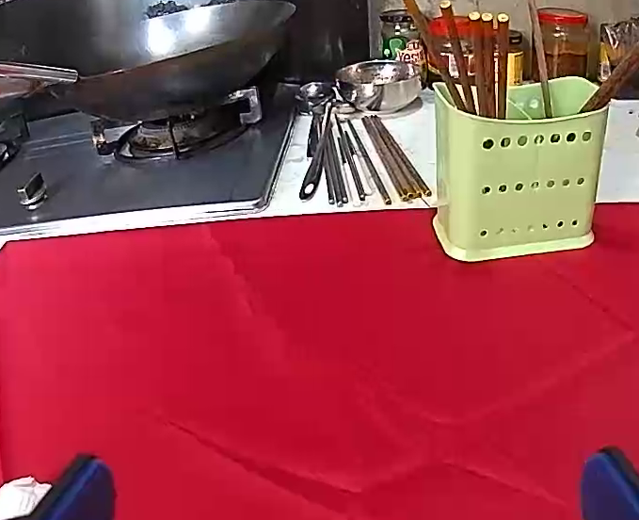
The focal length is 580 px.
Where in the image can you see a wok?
[169,56]

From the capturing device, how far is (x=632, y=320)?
399mm

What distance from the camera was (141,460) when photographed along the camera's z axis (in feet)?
1.14

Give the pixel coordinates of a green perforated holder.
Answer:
[522, 179]

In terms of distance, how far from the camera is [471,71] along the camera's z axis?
378 millimetres

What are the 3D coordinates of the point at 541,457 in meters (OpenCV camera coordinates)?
(0.133, 0.117, 0.315)

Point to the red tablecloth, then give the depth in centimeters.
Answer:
[348, 344], 42.0 centimeters

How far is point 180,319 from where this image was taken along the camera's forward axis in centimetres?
46.4

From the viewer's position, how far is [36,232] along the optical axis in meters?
0.63

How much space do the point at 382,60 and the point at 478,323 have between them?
55.0 cm

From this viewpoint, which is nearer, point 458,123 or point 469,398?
point 469,398

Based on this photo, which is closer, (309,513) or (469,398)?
(309,513)

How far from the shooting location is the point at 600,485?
0.318ft

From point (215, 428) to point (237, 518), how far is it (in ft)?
0.24

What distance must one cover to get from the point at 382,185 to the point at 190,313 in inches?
10.44

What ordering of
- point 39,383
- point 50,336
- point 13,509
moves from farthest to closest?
point 50,336 > point 39,383 > point 13,509

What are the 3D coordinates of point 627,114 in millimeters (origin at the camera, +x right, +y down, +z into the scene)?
(456, -225, 763)

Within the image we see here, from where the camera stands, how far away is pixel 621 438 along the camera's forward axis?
0.31m

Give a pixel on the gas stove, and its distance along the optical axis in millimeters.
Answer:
(66,179), 730 millimeters

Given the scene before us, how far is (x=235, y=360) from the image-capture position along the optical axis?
419 millimetres

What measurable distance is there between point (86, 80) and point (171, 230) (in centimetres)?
20.1
